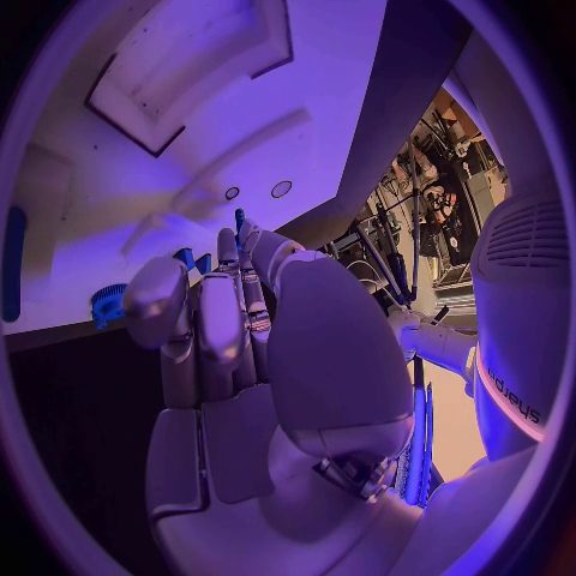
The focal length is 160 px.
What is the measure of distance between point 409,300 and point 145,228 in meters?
0.810

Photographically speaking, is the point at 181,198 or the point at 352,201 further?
the point at 352,201

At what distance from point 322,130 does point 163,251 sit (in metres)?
0.171

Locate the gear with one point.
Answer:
(108,304)

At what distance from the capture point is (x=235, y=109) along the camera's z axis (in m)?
0.065

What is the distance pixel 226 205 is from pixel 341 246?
128.1 cm

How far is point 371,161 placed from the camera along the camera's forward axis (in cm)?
17.9

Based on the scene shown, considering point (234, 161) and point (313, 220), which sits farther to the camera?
point (313, 220)

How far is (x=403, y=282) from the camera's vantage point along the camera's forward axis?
1.867 ft

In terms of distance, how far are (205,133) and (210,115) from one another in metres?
0.010

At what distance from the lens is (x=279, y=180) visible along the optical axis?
13.7cm

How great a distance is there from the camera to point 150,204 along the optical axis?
86 millimetres

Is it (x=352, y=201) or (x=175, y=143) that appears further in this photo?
(x=352, y=201)

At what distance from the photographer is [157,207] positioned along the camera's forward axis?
0.092 metres

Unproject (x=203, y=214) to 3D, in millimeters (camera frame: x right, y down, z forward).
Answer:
(-70, -51, 125)

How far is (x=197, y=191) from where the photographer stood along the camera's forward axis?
0.331 ft

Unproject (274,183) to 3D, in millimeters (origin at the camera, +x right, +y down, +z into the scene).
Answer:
(-8, -76, 136)

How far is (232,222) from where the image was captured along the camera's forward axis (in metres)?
0.161
